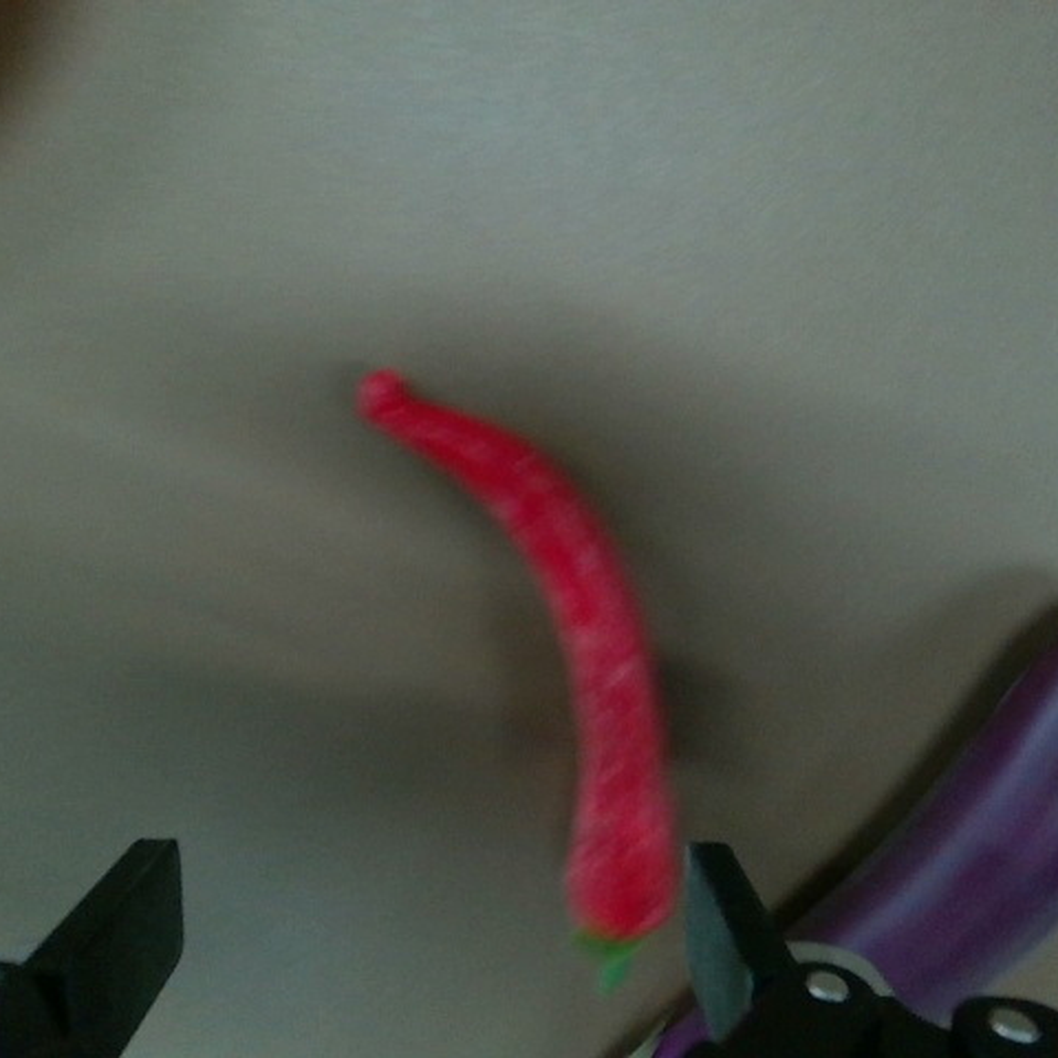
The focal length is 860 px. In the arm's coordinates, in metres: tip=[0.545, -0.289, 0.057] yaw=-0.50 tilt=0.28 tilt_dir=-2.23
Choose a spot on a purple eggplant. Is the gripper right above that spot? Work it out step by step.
Purple eggplant: pixel (1048, 794)
Spot straight below the gripper: (460, 689)
Error right in the image ~ 0.136 m
Error up in the image ~ -0.010 m
Image right, in the arm's axes = (cos(yaw), sin(yaw)) = (cos(-0.50), sin(-0.50)) = (0.878, -0.479)
Image up, in the arm's axes = (-sin(yaw), cos(yaw)) = (0.479, 0.878)
Move = error right * image right + error up * image up = 0.136 * (0.878, -0.479) + (-0.010) * (0.479, 0.878) = (0.115, -0.074) m
Target = tip + move = (0.545, -0.289) + (0.115, -0.074) = (0.660, -0.363) m
Distance to move = sqrt(0.115**2 + (-0.074)**2) = 0.137 m
Lined up (within 0.02 m)? 0.137 >= 0.02, so no
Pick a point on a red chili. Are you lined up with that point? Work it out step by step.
Red chili: pixel (622, 869)
Spot straight below the gripper: (460, 689)
Error right in the image ~ 0.041 m
Error up in the image ~ -0.038 m
Image right, in the arm's axes = (cos(yaw), sin(yaw)) = (cos(-0.50), sin(-0.50)) = (0.878, -0.479)
Image up, in the arm's axes = (-sin(yaw), cos(yaw)) = (0.479, 0.878)
Move = error right * image right + error up * image up = 0.041 * (0.878, -0.479) + (-0.038) * (0.479, 0.878) = (0.018, -0.053) m
Target = tip + move = (0.545, -0.289) + (0.018, -0.053) = (0.563, -0.342) m
Distance to move = sqrt(0.018**2 + (-0.053)**2) = 0.056 m
Lined up (within 0.02 m)? 0.056 >= 0.02, so no
